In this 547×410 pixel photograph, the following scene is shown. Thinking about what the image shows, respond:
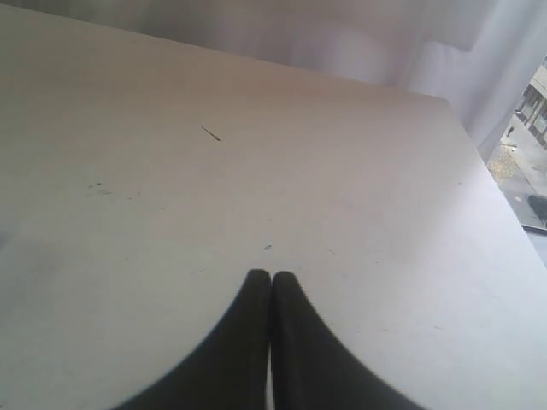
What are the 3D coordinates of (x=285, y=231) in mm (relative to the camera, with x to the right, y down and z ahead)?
(12, 42, 396)

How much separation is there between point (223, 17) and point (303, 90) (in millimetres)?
223

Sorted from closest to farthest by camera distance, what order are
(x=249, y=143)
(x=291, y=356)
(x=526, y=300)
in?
(x=291, y=356)
(x=526, y=300)
(x=249, y=143)

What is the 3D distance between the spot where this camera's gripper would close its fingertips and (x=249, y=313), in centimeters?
3.1

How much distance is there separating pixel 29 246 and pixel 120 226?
0.221ft

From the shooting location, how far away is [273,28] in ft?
2.53

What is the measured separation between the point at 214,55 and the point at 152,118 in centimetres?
26.7

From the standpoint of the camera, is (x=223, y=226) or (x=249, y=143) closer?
(x=223, y=226)

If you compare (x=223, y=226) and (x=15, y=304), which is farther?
(x=223, y=226)

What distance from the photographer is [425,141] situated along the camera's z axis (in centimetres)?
61.1

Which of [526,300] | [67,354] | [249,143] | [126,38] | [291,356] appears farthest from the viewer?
[126,38]

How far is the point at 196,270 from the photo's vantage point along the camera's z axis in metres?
0.34

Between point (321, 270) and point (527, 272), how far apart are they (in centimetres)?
21.3

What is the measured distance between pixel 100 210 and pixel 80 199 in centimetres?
2.3

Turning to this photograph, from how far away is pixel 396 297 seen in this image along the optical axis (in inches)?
13.99

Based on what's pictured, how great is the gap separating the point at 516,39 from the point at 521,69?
0.06 metres

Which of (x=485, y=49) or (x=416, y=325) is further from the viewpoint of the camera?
(x=485, y=49)

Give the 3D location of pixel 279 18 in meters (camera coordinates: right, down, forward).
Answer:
(0.013, -0.304, 0.759)

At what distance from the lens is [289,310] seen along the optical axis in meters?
0.09

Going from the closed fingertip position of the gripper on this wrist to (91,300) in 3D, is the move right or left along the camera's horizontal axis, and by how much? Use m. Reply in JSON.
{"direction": "left", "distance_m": 0.128}

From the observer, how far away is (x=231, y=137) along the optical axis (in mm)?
520

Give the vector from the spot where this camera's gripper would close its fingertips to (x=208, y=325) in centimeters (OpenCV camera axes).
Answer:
(-4.4, 6.6, 17.9)

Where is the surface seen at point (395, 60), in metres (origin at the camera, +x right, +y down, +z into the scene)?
(0.227, -0.237, 0.786)

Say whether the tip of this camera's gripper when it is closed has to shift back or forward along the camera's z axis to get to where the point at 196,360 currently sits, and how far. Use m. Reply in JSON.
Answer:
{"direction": "back", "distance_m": 0.047}

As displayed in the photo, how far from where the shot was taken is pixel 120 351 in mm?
273

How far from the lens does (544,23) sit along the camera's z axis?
0.72 meters

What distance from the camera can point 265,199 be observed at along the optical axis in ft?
1.41
